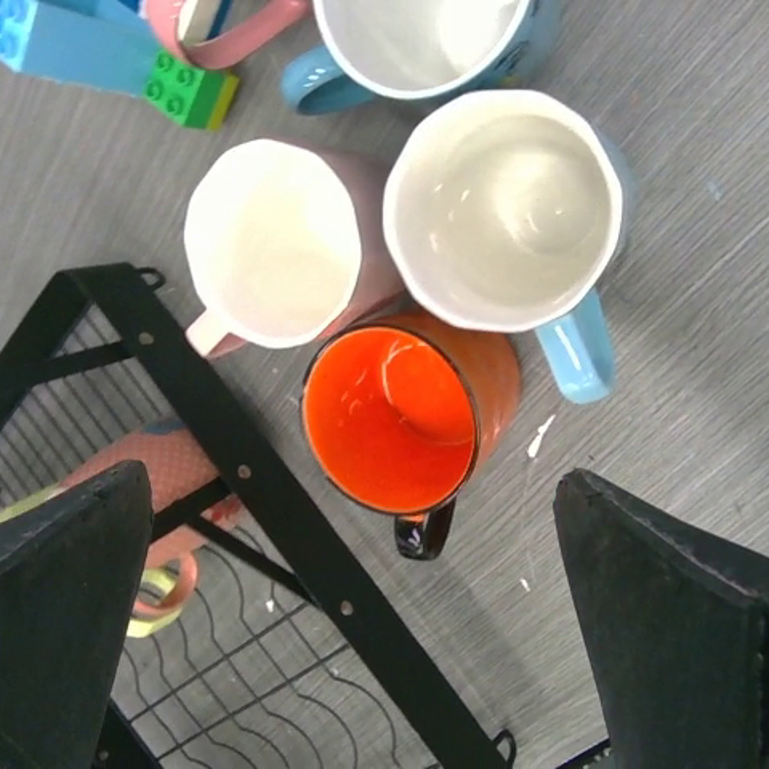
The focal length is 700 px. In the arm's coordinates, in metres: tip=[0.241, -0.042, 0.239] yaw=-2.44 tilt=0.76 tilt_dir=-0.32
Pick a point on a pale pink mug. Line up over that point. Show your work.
Pale pink mug: at (279, 247)
Going straight down, the gripper lands at: (562, 329)
Offset right in the image ≈ -0.092 m
Offset up in the image ≈ 0.043 m
Image right, in the arm's axes = (cos(yaw), sin(yaw)) = (cos(-2.44), sin(-2.44)) = (-0.764, -0.645)
Image up, in the arm's axes = (-sin(yaw), cos(yaw)) = (0.645, -0.764)
Move = offset right × image right + offset up × image up = -0.092 × (-0.764, -0.645) + 0.043 × (0.645, -0.764) = (0.098, 0.026) m
New position = tip + move = (0.241, -0.042) + (0.098, 0.026) = (0.339, -0.016) m
Length of the move = √(0.098² + 0.026²) = 0.101 m
Lined up to begin with (within 0.02 m)? 0.101 ≥ 0.02, so no
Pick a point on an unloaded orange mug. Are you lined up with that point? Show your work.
Unloaded orange mug: at (401, 417)
Going straight down, the gripper lands at: (562, 329)
Offset right in the image ≈ -0.083 m
Offset up in the image ≈ -0.054 m
Image right, in the arm's axes = (cos(yaw), sin(yaw)) = (cos(-2.44), sin(-2.44)) = (-0.764, -0.645)
Image up, in the arm's axes = (-sin(yaw), cos(yaw)) = (0.645, -0.764)
Move = offset right × image right + offset up × image up = -0.083 × (-0.764, -0.645) + (-0.054) × (0.645, -0.764) = (0.029, 0.095) m
New position = tip + move = (0.241, -0.042) + (0.029, 0.095) = (0.270, 0.053) m
Length of the move = √(0.029² + 0.095²) = 0.099 m
Lined up (within 0.02 m)? 0.099 ≥ 0.02, so no
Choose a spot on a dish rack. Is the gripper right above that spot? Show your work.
Dish rack: at (225, 434)
Going straight down, the gripper lands at: (562, 329)
Offset right in the image ≈ -0.174 m
Offset up in the image ≈ -0.065 m
Image right, in the arm's axes = (cos(yaw), sin(yaw)) = (cos(-2.44), sin(-2.44)) = (-0.764, -0.645)
Image up, in the arm's axes = (-sin(yaw), cos(yaw)) = (0.645, -0.764)
Move = offset right × image right + offset up × image up = -0.174 × (-0.764, -0.645) + (-0.065) × (0.645, -0.764) = (0.091, 0.162) m
New position = tip + move = (0.241, -0.042) + (0.091, 0.162) = (0.332, 0.120) m
Length of the move = √(0.091² + 0.162²) = 0.186 m
Lined up (within 0.02 m)? 0.186 ≥ 0.02, so no
